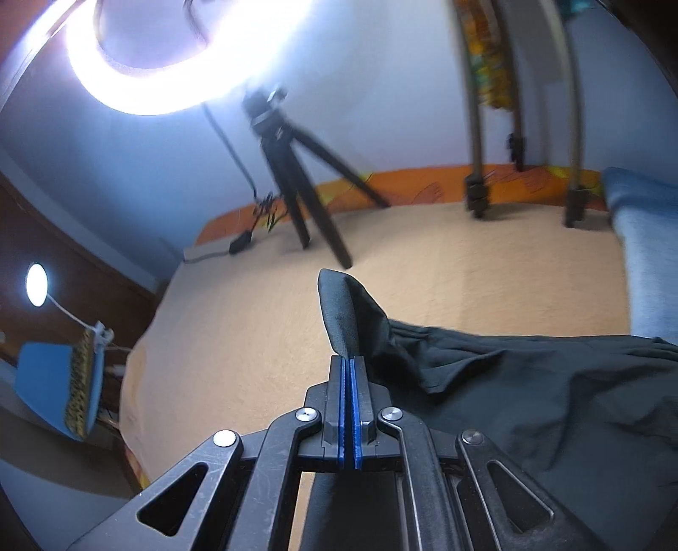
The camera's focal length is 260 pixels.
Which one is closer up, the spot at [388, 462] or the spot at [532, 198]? spot at [388, 462]
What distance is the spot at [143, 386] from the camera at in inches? 16.4
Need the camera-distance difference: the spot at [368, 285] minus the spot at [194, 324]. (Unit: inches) -4.7
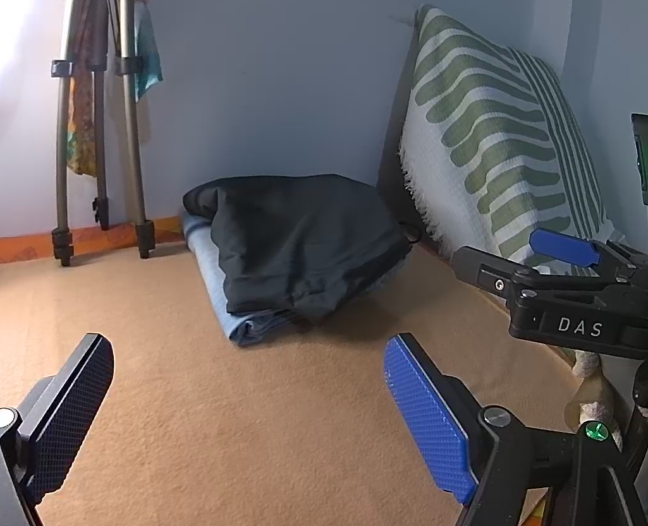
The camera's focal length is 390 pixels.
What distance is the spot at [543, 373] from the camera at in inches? 16.9
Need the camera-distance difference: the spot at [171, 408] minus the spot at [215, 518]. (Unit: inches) 2.7
